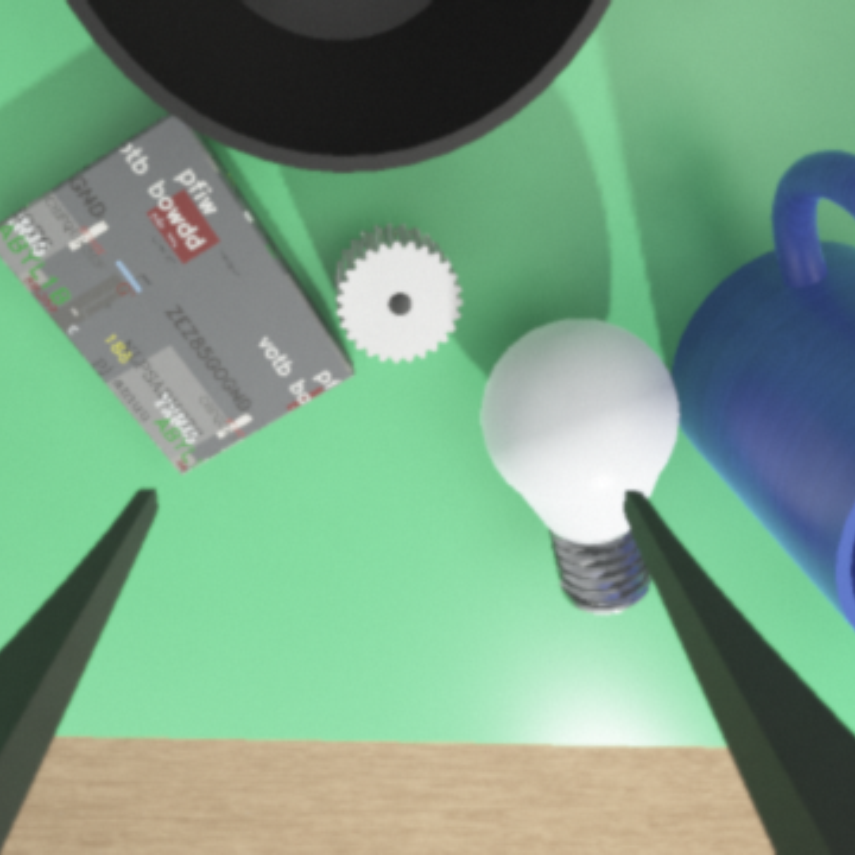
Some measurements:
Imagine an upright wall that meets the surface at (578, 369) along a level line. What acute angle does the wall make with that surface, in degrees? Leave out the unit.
35
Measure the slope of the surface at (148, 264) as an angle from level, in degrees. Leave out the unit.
0
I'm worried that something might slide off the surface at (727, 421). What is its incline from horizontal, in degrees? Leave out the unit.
90
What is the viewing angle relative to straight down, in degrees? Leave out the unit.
28
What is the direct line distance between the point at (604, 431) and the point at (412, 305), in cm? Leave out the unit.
5.5
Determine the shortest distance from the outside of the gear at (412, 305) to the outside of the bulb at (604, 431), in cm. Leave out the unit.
1.5
